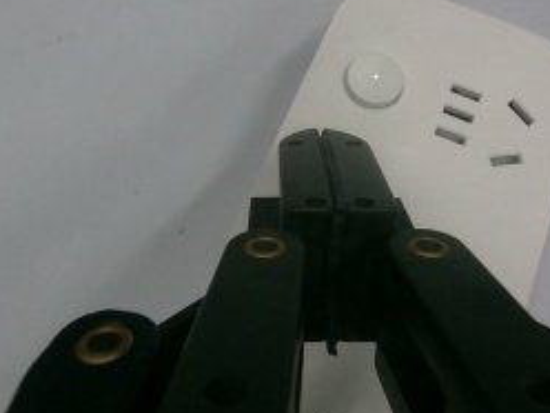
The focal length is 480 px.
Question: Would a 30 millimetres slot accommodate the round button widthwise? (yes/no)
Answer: yes

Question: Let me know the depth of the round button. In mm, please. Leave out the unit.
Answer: 123

